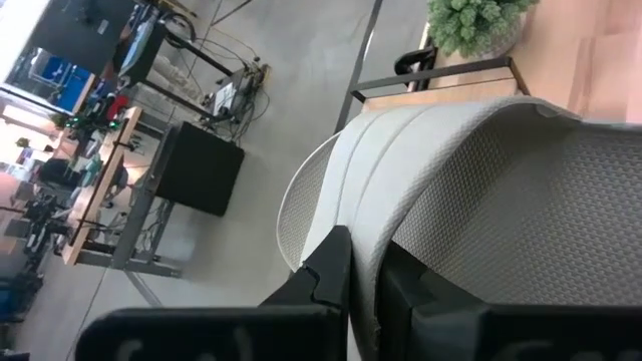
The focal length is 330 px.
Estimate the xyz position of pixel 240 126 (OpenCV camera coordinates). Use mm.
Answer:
(-795, -540, 3092)

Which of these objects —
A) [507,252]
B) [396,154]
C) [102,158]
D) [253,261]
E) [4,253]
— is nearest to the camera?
[396,154]

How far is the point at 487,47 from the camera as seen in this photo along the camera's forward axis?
460 mm

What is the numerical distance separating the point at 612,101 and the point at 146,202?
9.336 ft

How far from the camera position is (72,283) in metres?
4.841

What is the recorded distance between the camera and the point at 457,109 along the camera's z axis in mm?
94

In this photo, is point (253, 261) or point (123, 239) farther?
point (123, 239)

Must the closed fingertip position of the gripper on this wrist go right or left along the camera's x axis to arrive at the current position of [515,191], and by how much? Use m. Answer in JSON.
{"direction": "right", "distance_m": 0.065}

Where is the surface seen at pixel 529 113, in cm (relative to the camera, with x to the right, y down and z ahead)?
(6.6, -2.2, 10.4)

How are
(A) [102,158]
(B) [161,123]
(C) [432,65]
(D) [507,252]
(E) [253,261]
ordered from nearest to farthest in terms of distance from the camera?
(D) [507,252] → (C) [432,65] → (E) [253,261] → (A) [102,158] → (B) [161,123]

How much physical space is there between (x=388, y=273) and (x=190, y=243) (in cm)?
319.9

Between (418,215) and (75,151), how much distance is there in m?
3.461

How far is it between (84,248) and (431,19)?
2.859 metres

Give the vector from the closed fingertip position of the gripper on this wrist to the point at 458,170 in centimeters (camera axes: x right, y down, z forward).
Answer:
(4.6, -2.4, 2.5)

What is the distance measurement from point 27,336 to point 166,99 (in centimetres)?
533.0

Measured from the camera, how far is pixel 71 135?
2785 millimetres

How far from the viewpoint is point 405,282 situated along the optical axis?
0.222 ft

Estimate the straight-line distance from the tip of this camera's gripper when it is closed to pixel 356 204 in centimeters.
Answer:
1.5

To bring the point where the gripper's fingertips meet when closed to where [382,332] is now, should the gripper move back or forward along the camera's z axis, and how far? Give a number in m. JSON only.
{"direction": "back", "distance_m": 0.034}

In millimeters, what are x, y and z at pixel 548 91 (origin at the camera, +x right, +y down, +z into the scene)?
(308, -126, 440)

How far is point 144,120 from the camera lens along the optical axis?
273.4 cm

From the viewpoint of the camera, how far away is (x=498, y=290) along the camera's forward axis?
132 mm

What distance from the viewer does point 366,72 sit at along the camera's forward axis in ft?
6.982

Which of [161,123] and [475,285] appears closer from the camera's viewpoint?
[475,285]

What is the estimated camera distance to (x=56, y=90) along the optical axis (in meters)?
3.859

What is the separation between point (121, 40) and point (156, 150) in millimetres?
915

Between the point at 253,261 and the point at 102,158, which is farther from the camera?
the point at 102,158
